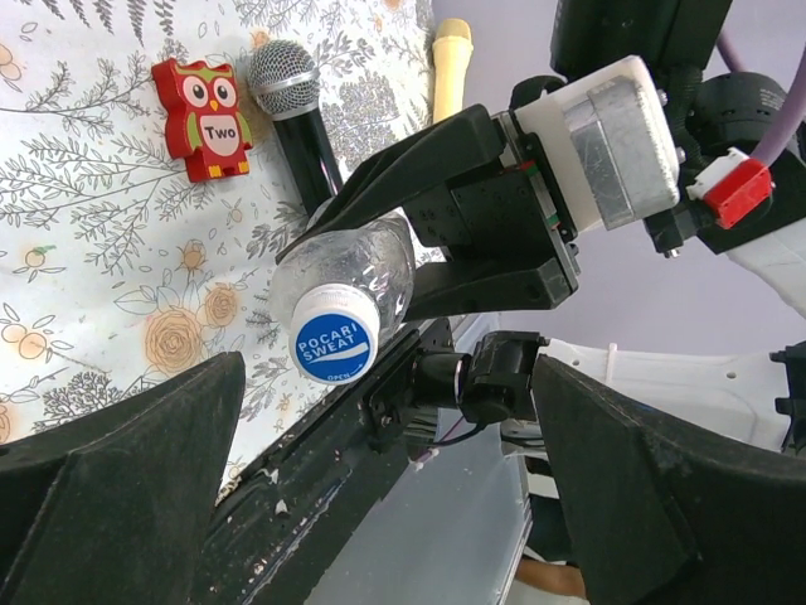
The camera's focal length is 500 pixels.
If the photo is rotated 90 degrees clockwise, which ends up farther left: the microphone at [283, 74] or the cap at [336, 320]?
the cap
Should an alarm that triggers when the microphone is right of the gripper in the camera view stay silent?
yes
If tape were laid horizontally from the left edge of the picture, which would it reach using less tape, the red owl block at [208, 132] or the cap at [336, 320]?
the red owl block
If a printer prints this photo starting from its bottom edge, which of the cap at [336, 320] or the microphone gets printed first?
the cap
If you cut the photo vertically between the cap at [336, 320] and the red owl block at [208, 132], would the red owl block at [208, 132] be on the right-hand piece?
no
